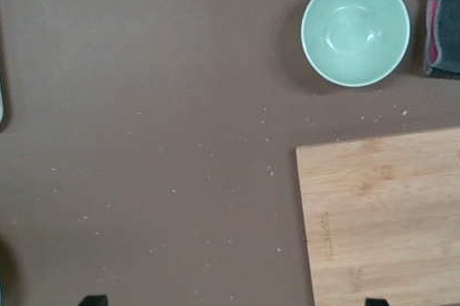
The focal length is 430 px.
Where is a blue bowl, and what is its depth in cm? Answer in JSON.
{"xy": [354, 24], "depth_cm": 51.5}
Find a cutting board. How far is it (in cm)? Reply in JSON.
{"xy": [394, 219], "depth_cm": 55.9}
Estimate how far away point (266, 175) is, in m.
0.566
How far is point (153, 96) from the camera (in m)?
0.552
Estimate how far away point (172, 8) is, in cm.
53.3
